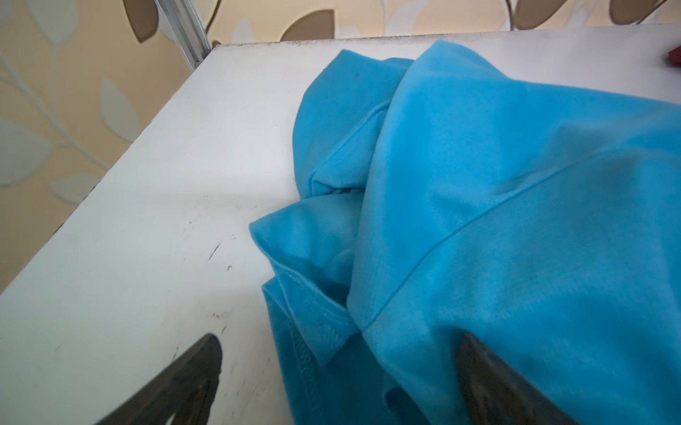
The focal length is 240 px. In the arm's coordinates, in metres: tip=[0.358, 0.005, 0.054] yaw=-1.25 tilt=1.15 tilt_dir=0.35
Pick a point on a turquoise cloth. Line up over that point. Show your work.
Turquoise cloth: pixel (486, 214)
Spot straight below the gripper: (342, 366)
Error right in the picture ≈ 0.068 m
Error up in the picture ≈ 0.046 m
Picture right, in the arm's axes = (cos(yaw), sin(yaw)) = (cos(-1.25), sin(-1.25)) = (0.315, -0.949)
Picture up, in the arm's axes = (-sin(yaw), cos(yaw)) = (0.949, 0.315)
Move = error right * picture right + error up * picture up = 0.068 * (0.315, -0.949) + 0.046 * (0.949, 0.315) = (0.065, -0.050) m
Target = tip + move = (0.358, 0.005) + (0.065, -0.050) = (0.423, -0.045) m
Distance to move = sqrt(0.065^2 + (-0.050)^2) = 0.082 m
Lined up before the move (within 0.02 m)? 0.082 >= 0.02, so no
